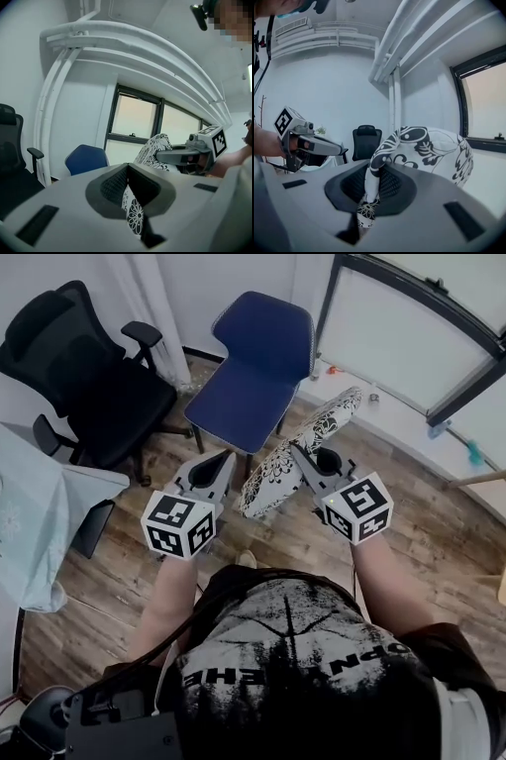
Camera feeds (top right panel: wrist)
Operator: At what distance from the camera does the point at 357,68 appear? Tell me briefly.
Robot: The point at 357,68 sits about 1.28 m away.
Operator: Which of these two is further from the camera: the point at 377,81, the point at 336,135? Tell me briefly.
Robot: The point at 377,81 is more distant.
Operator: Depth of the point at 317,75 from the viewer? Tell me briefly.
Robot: That's 1.00 m.
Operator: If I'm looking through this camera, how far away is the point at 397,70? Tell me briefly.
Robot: Roughly 1.01 m.
